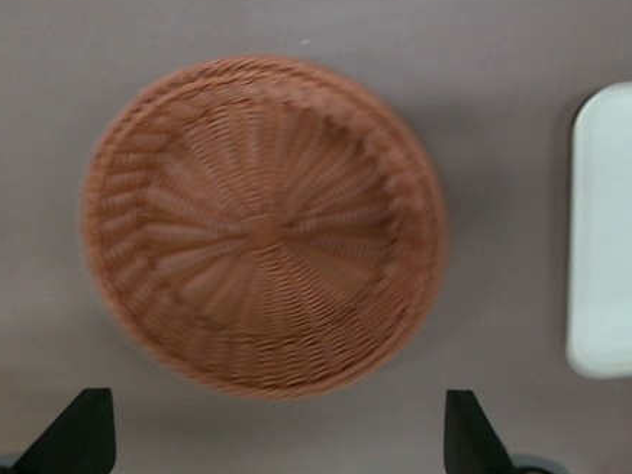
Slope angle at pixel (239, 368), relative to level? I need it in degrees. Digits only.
55
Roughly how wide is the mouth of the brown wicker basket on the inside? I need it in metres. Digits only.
0.273
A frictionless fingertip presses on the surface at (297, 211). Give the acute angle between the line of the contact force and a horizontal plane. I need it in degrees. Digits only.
88
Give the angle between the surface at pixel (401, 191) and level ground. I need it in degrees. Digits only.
59
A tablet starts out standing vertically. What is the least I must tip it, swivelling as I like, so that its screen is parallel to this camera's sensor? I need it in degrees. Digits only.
69
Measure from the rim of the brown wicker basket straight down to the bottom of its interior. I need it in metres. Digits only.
0.050
